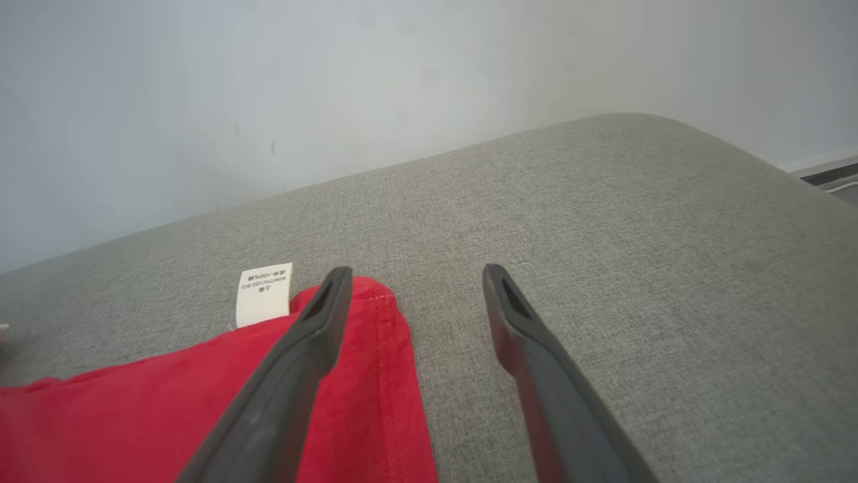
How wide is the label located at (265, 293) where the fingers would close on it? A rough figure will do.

1in

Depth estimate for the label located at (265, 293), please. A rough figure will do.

6in

